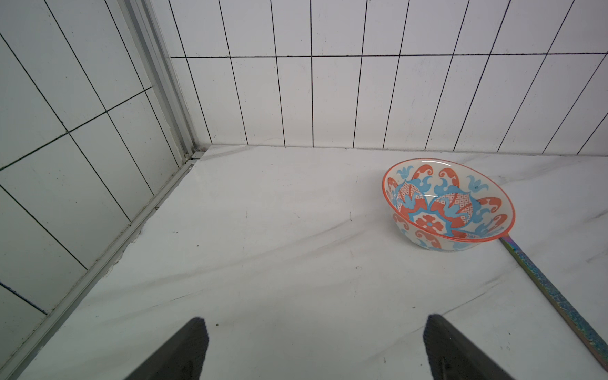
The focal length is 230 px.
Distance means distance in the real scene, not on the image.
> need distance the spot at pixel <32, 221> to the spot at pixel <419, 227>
That's roughly 39.0 centimeters.
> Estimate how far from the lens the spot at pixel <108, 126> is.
It's roughly 32.7 centimeters from the lens.
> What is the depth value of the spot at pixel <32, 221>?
About 24.7 centimeters.
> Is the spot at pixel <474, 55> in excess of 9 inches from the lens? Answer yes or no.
Yes
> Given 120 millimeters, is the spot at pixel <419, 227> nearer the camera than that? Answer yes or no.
No
